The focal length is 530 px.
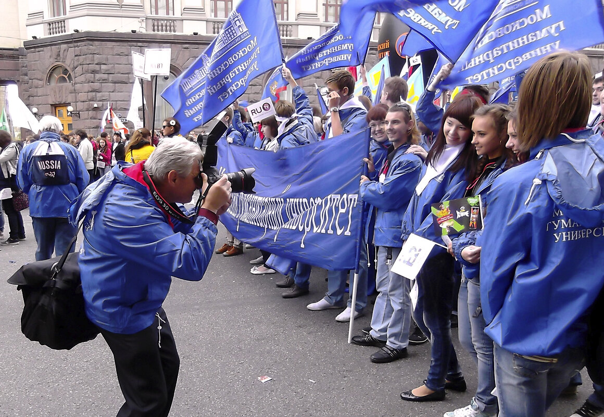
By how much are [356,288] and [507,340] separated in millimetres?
2603

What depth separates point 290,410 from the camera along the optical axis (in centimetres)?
329

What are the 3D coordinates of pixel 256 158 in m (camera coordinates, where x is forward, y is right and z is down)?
(5.92, -0.50, -0.56)

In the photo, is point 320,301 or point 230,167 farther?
point 230,167

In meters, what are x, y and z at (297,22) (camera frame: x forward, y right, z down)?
(24.25, -0.23, -8.49)

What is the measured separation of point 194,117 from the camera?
6164 millimetres

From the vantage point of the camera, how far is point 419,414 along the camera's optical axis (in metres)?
3.21

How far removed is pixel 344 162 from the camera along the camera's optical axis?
4430 mm

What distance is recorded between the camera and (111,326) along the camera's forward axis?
7.70 feet

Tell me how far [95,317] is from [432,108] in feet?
8.75

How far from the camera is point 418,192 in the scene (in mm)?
3281

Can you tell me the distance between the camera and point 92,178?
44.8ft

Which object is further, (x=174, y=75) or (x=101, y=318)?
(x=174, y=75)

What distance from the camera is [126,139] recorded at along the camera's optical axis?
13.9m

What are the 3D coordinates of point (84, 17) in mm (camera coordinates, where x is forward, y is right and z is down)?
(21875, -8973, -7847)

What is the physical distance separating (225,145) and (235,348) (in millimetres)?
3427

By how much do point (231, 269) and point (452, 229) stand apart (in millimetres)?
4604

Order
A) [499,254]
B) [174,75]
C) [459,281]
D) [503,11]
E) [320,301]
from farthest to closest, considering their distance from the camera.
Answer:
1. [174,75]
2. [320,301]
3. [459,281]
4. [503,11]
5. [499,254]

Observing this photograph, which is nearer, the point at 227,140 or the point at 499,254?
the point at 499,254

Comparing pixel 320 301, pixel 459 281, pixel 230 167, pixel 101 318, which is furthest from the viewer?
pixel 230 167

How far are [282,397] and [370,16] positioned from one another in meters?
3.38

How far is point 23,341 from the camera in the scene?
4.52m

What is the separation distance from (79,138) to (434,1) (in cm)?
1131
